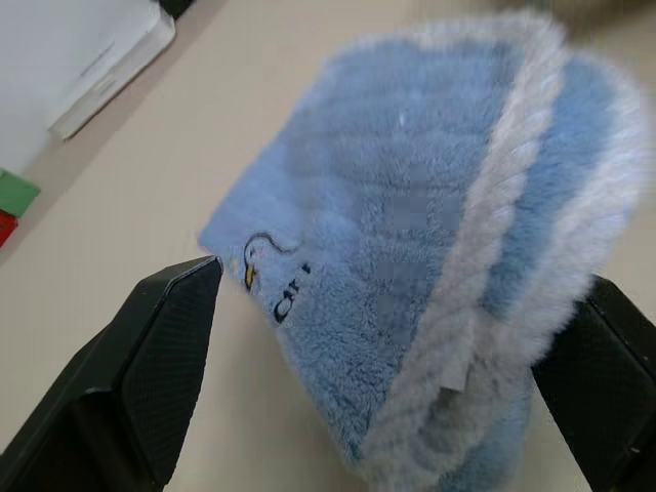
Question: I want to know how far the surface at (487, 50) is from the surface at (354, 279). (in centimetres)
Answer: Best guess: 6.7 cm.

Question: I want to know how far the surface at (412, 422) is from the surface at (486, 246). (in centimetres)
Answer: Best guess: 3.5 cm.

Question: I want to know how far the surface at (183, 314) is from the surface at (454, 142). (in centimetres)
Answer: Best guess: 7.0 cm.

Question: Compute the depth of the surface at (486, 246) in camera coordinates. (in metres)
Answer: Looks like 0.075 m.

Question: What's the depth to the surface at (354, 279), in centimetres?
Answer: Around 10.6 cm.

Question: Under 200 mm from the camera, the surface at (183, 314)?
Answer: Yes.

